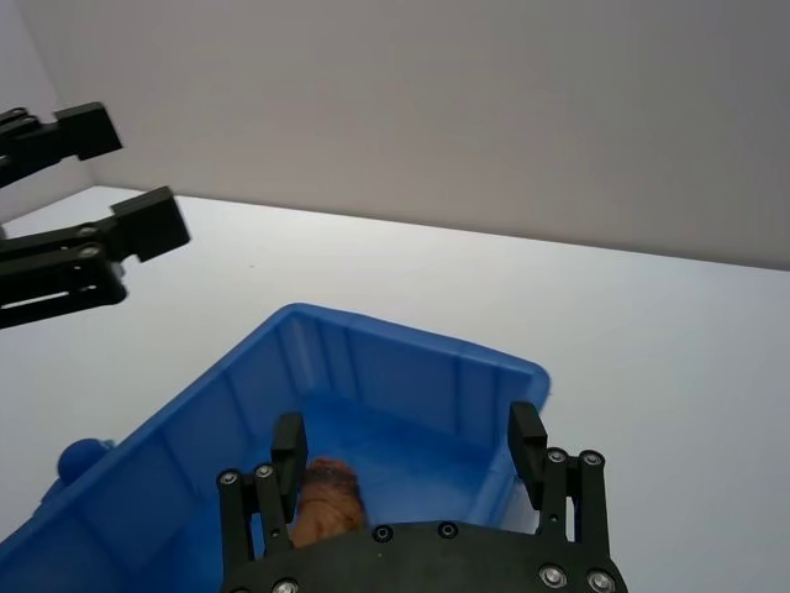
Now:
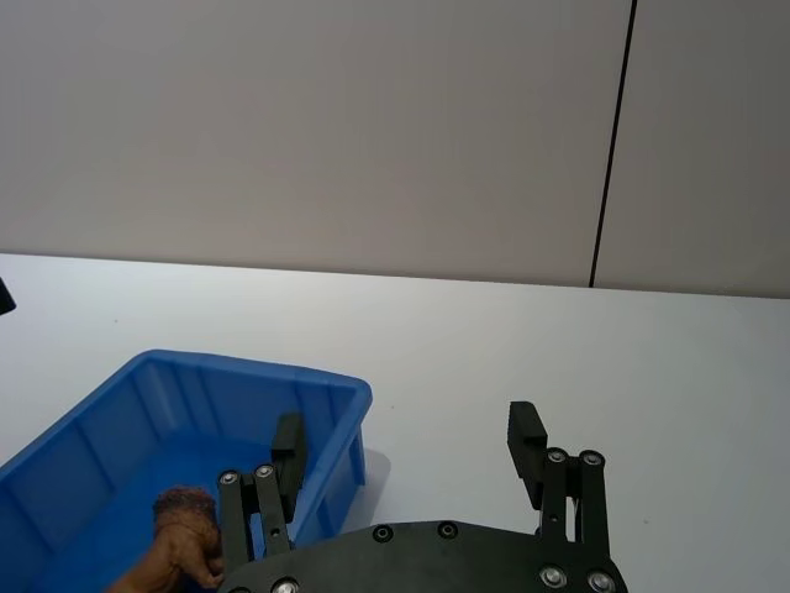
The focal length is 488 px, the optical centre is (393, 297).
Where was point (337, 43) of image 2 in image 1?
out of view
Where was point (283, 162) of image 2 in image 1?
[434, 105]
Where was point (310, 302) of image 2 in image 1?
[451, 263]
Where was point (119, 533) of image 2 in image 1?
hidden
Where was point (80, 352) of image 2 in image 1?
[220, 295]
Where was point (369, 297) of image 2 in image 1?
[518, 263]
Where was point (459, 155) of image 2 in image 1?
[651, 101]
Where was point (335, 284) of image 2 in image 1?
[478, 246]
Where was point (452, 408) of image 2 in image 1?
[625, 406]
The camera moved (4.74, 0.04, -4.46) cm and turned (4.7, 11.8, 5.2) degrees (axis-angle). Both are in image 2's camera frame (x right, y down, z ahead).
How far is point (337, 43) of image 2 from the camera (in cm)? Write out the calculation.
Match in image 1: out of view, so can't triangulate
Depth by eye ≈ 47.5 cm
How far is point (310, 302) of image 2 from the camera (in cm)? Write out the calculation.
Match in image 1: (451, 263)
Lens distortion: small
Corrected for the turn = (451, 263) rotated by (-4.7, -11.8, -5.2) degrees = (349, 303)
Disparity in x = 349 - 310 = 39 px
Pixels from centre = 349 - 393 = -44 px
Depth = (focal length · move right - pixels from centre · move ahead) / disparity = (488 · 4.74 - (-44) · (-4.46)) / 39 = (2313.12 - 196.24) / 39 = 2116.88 / 39 = 54.3 cm
